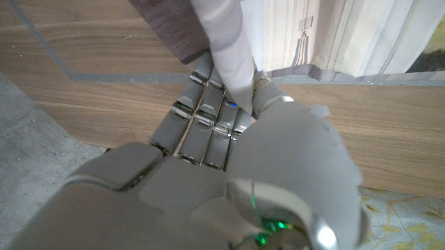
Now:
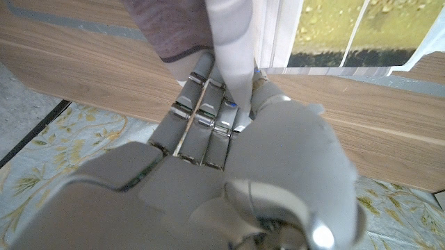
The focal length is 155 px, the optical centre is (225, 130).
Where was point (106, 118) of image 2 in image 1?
hidden
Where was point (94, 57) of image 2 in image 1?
[143, 107]
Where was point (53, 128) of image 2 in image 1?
hidden
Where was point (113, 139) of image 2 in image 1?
hidden
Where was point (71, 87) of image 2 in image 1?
[118, 136]
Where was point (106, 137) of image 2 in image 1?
hidden
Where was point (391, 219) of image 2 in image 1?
out of view
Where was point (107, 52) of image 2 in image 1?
[157, 100]
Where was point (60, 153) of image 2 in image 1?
hidden
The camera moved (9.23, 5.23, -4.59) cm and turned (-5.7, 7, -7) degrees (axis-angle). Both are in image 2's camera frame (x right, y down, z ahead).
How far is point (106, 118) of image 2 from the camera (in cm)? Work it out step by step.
Match in image 1: hidden, so can't triangulate
Depth ≈ 53.9 cm
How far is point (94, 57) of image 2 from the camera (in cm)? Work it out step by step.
Match in image 1: (143, 107)
Lens distortion: small, but non-square pixels can throw off triangulation
Depth ≈ 37.4 cm
